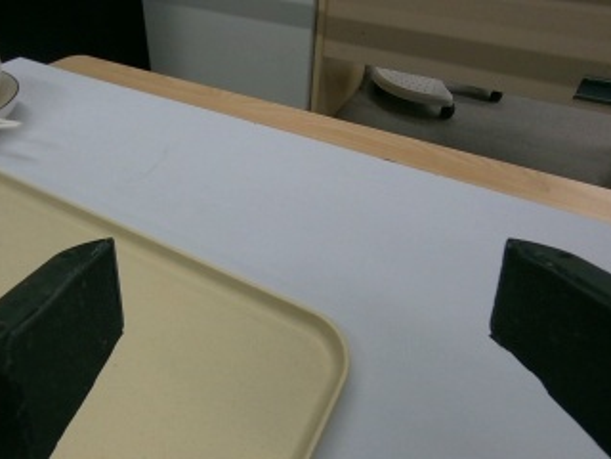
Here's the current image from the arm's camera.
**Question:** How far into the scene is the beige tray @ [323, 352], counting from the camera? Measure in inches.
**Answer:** around 9.8 in

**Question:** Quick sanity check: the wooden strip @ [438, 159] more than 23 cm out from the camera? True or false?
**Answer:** true

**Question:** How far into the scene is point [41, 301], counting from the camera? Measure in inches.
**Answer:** around 2.4 in

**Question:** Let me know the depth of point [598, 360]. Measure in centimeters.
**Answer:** around 7.5 cm

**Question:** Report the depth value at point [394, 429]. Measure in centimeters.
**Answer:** around 22.2 cm

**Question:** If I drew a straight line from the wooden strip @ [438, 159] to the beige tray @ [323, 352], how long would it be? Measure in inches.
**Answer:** around 11.5 in

